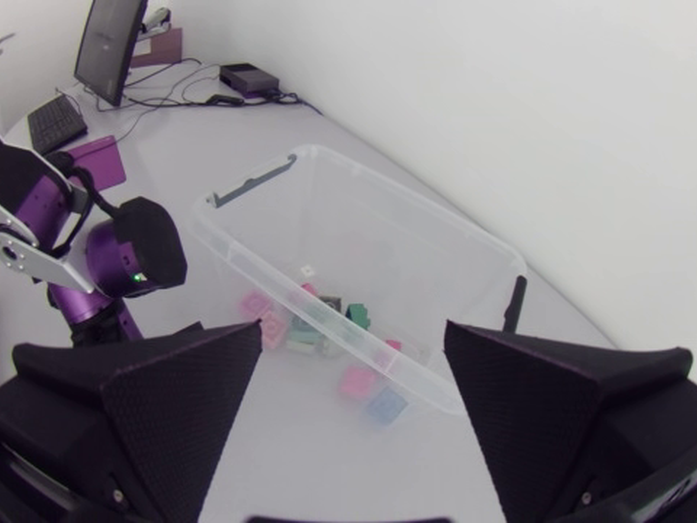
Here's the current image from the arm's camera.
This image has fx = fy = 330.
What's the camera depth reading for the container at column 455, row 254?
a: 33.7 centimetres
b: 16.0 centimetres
a
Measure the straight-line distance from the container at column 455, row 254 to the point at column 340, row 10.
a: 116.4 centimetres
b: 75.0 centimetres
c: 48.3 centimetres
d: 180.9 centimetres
b
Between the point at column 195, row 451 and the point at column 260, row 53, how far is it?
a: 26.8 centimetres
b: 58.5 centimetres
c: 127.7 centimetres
c
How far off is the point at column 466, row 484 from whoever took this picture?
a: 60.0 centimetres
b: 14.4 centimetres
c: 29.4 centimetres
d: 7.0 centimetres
c
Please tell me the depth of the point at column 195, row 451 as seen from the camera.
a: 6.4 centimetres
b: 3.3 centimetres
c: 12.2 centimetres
a
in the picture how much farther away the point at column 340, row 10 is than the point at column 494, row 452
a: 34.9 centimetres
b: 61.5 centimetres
b
